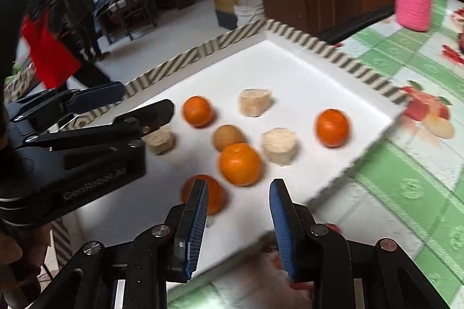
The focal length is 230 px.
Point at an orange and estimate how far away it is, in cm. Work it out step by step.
Location: (240, 163)
Opposite edges: (217, 164), (262, 164)
Size in the image = 262 - 217 = 45 px
Real size ~ 3.3 cm
Depth = focal length * real size / size in the image = 230 * 3.3 / 45 = 16.9 cm
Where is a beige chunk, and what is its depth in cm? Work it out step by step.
Location: (255, 102)
Opposite edges: (239, 103), (271, 103)
Size in the image = 271 - 239 = 32 px
Real size ~ 3.3 cm
Depth = focal length * real size / size in the image = 230 * 3.3 / 32 = 23.7 cm
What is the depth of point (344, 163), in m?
0.179
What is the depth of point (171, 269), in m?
0.065
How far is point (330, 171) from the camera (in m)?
0.178
